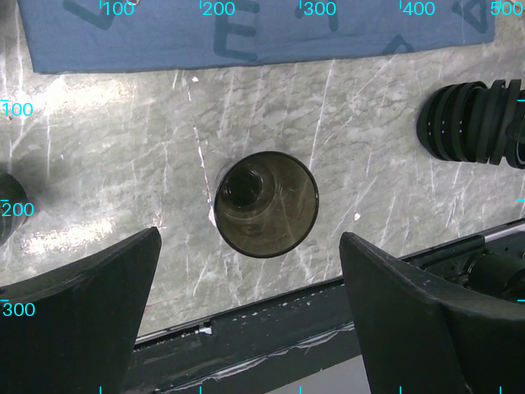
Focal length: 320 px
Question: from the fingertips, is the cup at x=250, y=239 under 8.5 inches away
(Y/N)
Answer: Y

